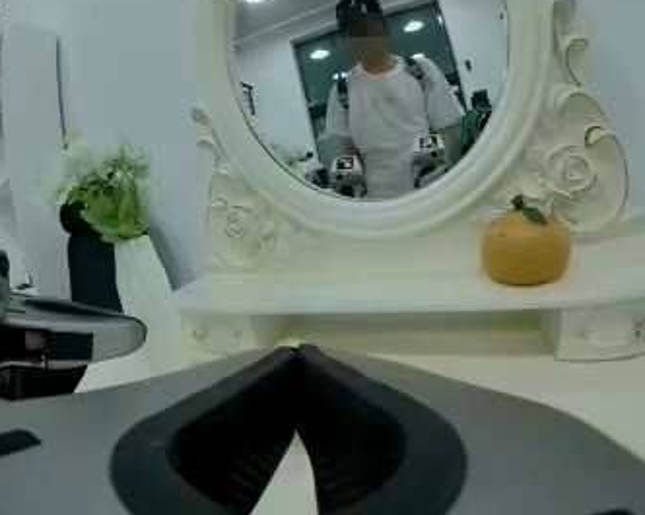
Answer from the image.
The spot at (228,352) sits 43.8 cm from the camera.
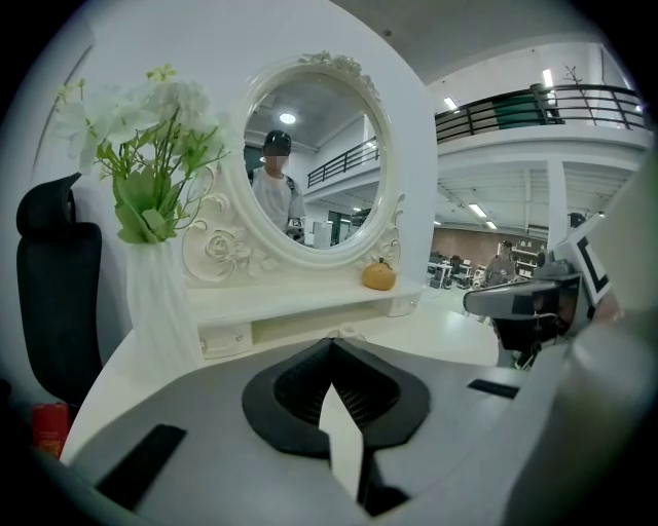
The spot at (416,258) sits 69.8 cm from the camera.
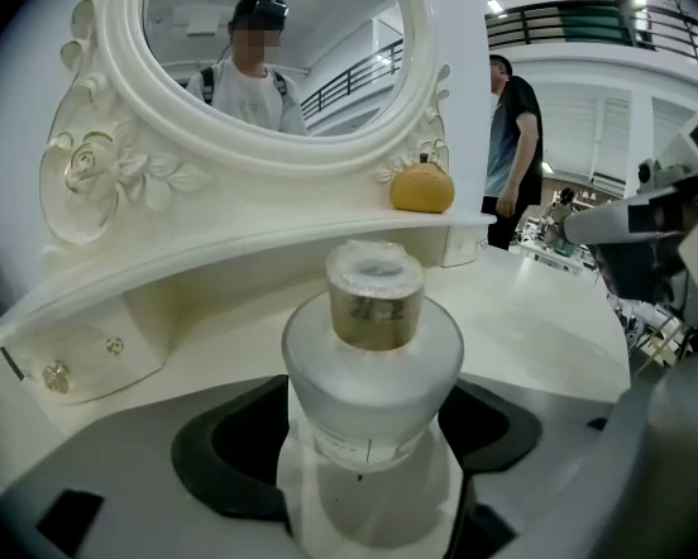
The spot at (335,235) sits 16.5 cm from the camera.
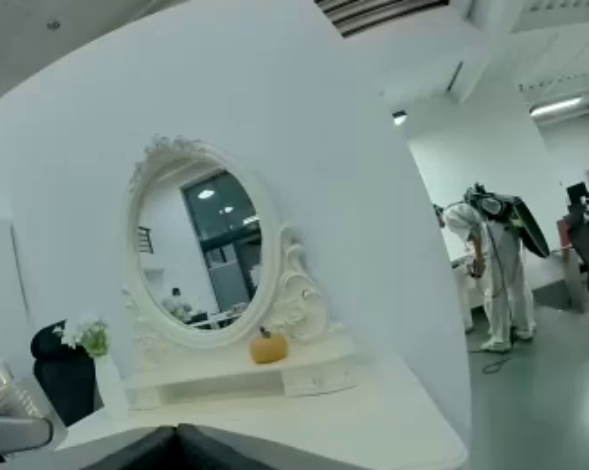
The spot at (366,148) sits 80.1 cm from the camera.
